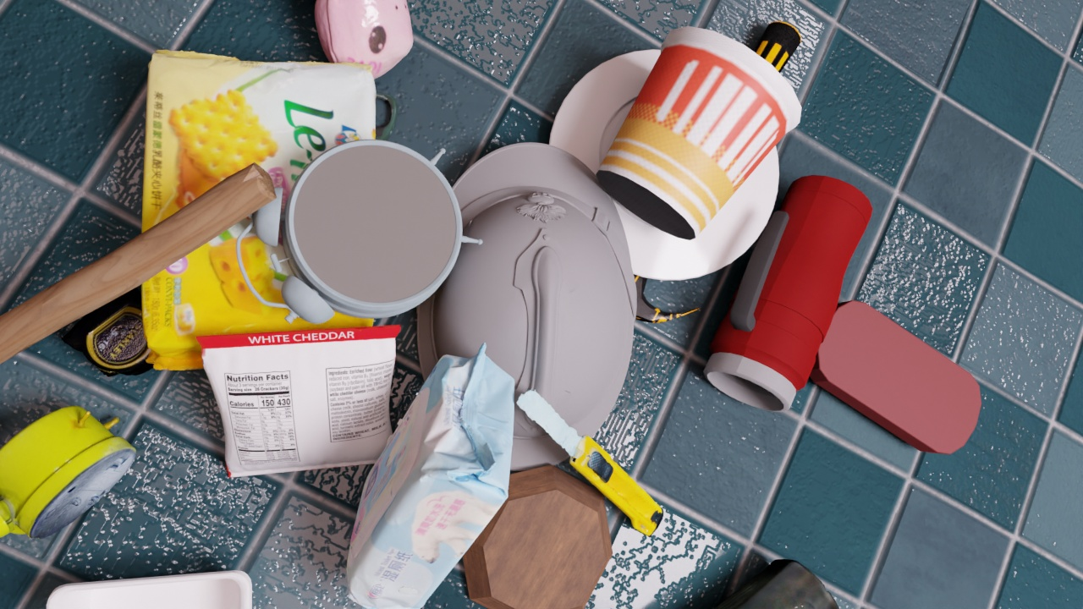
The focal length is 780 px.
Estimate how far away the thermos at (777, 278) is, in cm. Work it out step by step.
Edges: (837, 179), (741, 402)
Actual size across the line of sight ~ 21.0 cm
Apparent size = sqrt((837 - 741)**2 + (402 - 179)**2) = 243 px
Distance from the camera = focal length * actual size / apparent size = 780 * 21.0 / 243 = 67.4 cm
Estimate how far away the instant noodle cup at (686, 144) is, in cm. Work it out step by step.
Edges: (783, 22), (669, 234)
Actual size across the line of sight ~ 19.0 cm
Apparent size = sqrt((783 - 669)**2 + (234 - 22)**2) = 241 px
Distance from the camera = focal length * actual size / apparent size = 780 * 19.0 / 241 = 61.5 cm
